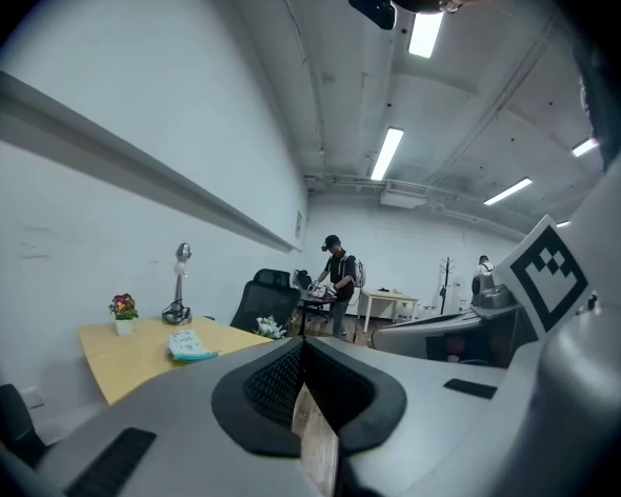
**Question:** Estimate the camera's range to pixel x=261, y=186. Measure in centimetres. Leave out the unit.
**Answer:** 167.2

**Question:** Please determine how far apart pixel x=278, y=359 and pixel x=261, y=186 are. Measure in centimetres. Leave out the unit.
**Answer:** 184.3

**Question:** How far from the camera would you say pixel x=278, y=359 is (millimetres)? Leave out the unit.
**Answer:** 73

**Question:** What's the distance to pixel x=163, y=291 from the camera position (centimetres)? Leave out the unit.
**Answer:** 75.4

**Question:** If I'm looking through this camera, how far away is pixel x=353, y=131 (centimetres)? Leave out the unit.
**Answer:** 227.0

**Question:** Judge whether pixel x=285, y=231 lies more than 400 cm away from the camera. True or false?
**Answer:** false

